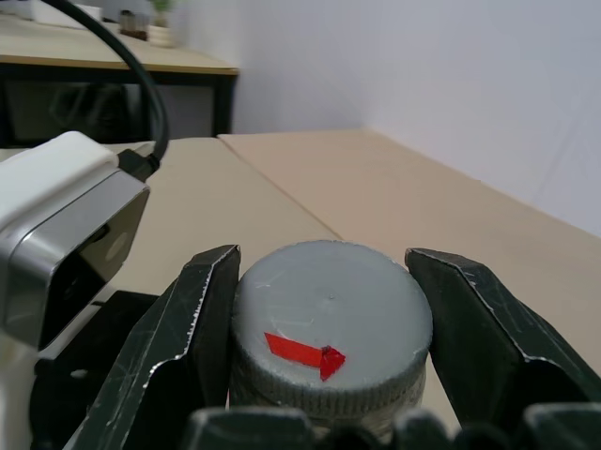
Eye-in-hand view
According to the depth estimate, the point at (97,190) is ten centimetres from the camera.
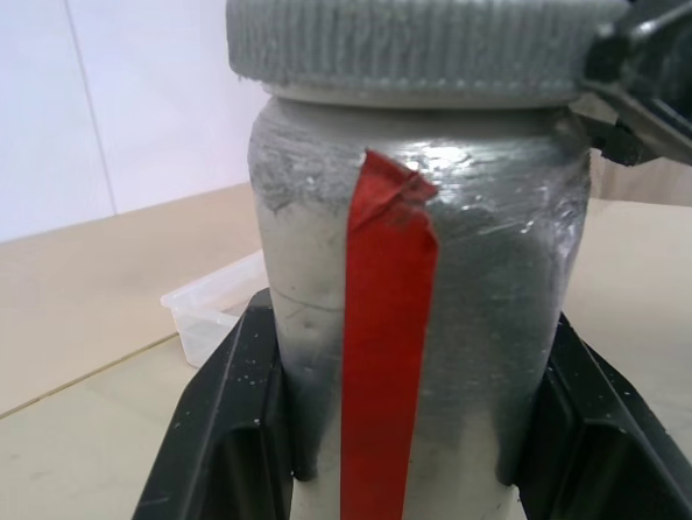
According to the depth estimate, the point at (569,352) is seven centimetres from the camera.
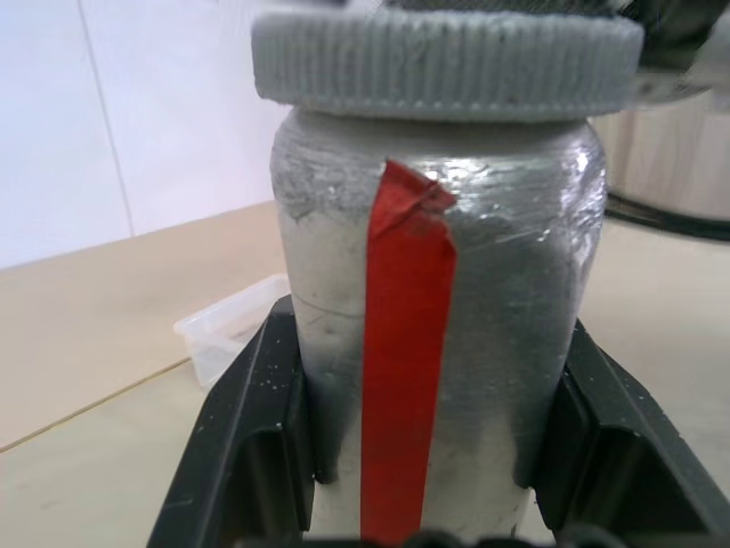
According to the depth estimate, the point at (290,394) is six centimetres from the camera.
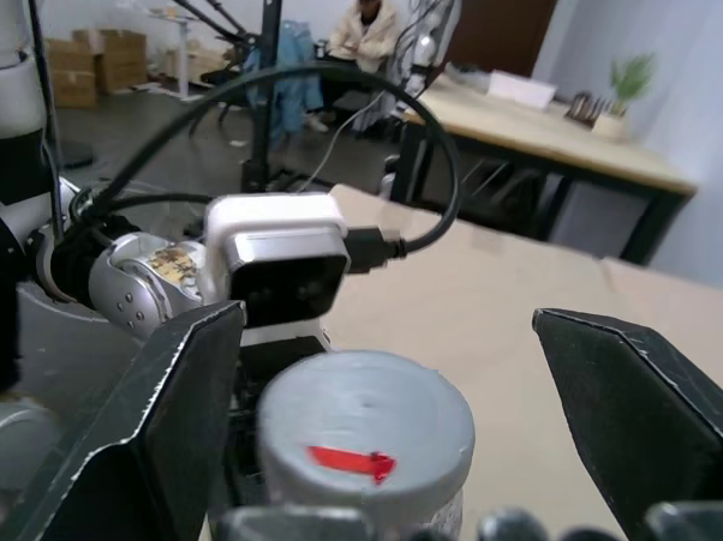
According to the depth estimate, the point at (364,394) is eleven centimetres from the camera.
